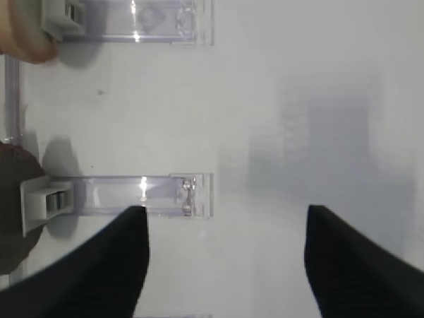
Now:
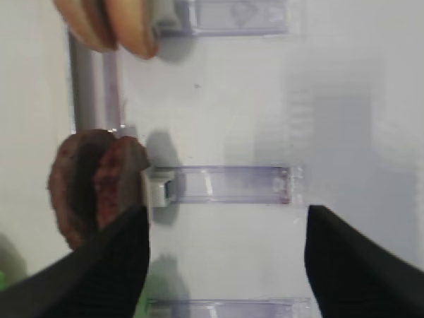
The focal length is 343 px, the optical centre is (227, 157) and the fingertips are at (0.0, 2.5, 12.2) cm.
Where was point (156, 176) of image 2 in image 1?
[51, 186]
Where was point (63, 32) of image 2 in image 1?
out of view
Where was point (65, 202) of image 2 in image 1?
out of view
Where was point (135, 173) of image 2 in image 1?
[15, 183]
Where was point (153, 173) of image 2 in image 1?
[48, 183]
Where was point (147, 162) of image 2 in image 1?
[42, 172]
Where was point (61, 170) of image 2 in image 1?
out of view
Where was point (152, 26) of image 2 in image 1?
[42, 29]
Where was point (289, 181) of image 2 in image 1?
[193, 192]
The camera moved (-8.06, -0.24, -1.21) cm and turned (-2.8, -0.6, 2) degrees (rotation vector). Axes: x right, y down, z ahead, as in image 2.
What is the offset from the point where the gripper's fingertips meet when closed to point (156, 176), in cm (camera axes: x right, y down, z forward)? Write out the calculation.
Same point in image 1: (51, 186)
Lens distortion: small
Without the rotation = (51, 186) rotated by (2.8, 0.6, -2) degrees = (57, 175)
Parallax in x = 57 - 156 = -99 px
Pixels from centre = 57 - 227 = -170 px
Depth = (focal length · move right - pixels from centre · move ahead) / parallax = (343 · (-8.06) - (-170) · (-1.21)) / (-99) = (-2764.58 - 205.7) / (-99) = -2970.28 / (-99) = 30.0 cm
Right of the camera = (x - centre x) · depth / focal length = (156 - 227) · 30.0 / 343 = -6.2 cm
Down from the camera = (y - centre y) · depth / focal length = (176 - 157) · 30.0 / 343 = 1.7 cm
Offset = (right, down, depth) - fingertips = (-6.2, 1.7, 30.0) - (0.0, 2.5, 12.2) = (-6.2, -0.8, 17.8) cm
Is that point where the fingertips would close? no
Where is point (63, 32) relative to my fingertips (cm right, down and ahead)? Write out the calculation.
Same point in image 1: out of view, so can't triangulate
Estimated depth ≈ 28.1 cm
Right of the camera ≈ -13.3 cm
Down from the camera ≈ -10.1 cm
Offset = (right, down, depth) - fingertips = (-13.3, -10.1, 28.1) - (0.0, 2.5, 12.2) = (-13.3, -12.6, 15.9) cm
Is that point where the fingertips would close? no
